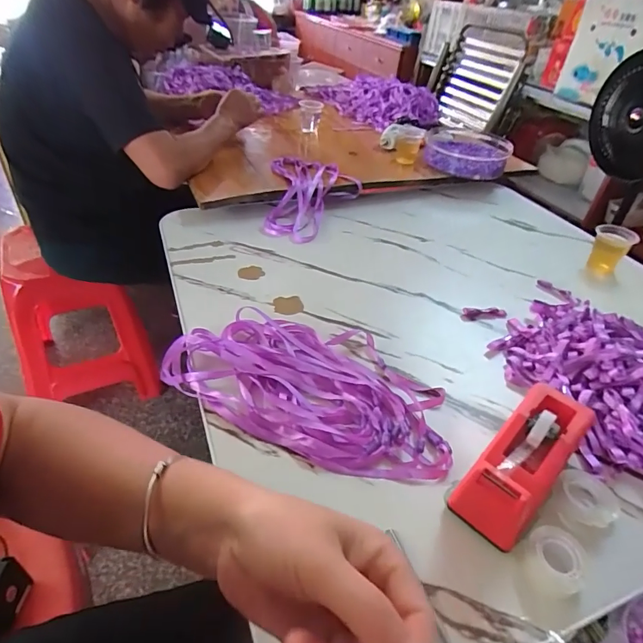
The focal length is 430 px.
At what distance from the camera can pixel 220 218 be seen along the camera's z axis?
0.819 meters

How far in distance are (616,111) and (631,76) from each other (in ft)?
0.349

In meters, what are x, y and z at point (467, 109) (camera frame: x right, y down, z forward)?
(0.807, -1.173, 2.394)

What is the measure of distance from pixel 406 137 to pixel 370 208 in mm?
293

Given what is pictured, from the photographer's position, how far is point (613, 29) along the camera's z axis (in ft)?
5.149

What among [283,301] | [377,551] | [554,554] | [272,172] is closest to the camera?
[377,551]

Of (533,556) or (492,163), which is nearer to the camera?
(533,556)

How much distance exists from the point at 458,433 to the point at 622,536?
16.4 centimetres

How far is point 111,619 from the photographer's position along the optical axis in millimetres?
467

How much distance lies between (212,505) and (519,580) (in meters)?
0.277

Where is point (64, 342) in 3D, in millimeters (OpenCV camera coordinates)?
(-967, 79, 1631)

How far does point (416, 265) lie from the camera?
0.761 meters

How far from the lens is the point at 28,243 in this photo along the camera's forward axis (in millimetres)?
1458

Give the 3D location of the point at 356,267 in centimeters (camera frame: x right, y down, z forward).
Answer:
(6.1, -9.5, 76.0)

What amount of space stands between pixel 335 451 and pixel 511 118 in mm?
2338

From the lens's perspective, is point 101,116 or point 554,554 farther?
point 101,116

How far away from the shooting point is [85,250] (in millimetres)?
1078

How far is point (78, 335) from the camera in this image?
5.495 ft

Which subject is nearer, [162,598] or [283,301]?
[162,598]

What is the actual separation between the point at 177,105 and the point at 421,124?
69.0cm

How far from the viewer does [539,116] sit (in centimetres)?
245.3

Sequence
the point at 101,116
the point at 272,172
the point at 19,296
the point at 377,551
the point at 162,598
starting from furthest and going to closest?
the point at 19,296 > the point at 272,172 > the point at 101,116 > the point at 162,598 > the point at 377,551

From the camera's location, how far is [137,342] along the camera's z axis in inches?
51.27
